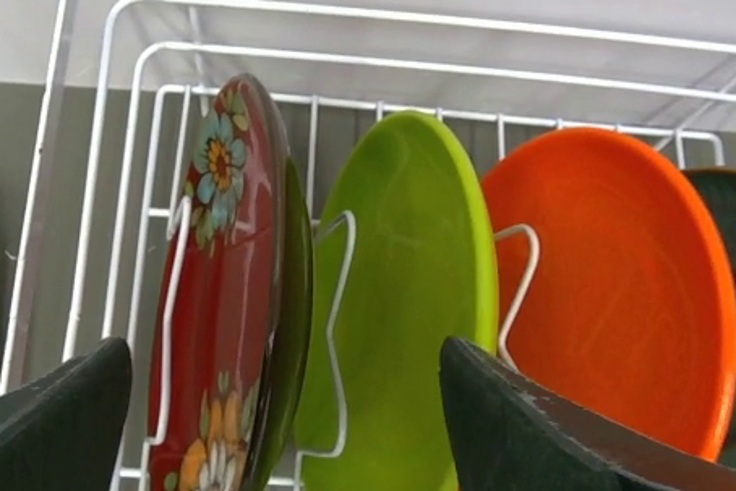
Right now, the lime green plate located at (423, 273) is 5 centimeters from the gripper tips.
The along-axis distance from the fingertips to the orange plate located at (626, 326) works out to 3 centimeters.
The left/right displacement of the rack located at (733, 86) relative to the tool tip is 20 centimeters right.
